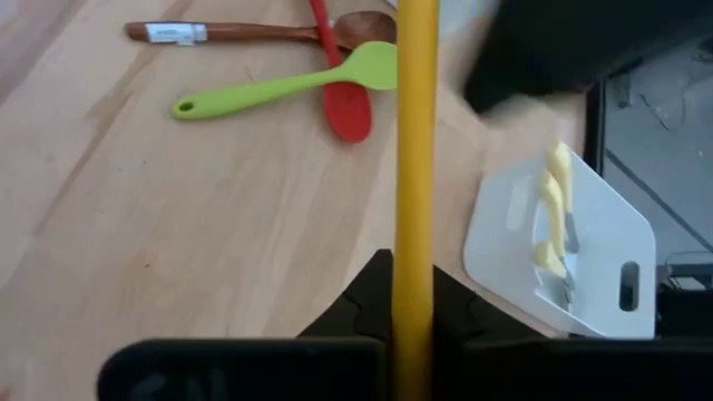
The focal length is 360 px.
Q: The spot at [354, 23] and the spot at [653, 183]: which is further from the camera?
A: The spot at [653, 183]
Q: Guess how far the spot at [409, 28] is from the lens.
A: About 0.066 metres
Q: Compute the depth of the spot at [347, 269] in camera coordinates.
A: About 0.293 metres
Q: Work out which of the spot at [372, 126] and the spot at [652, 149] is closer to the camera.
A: The spot at [372, 126]
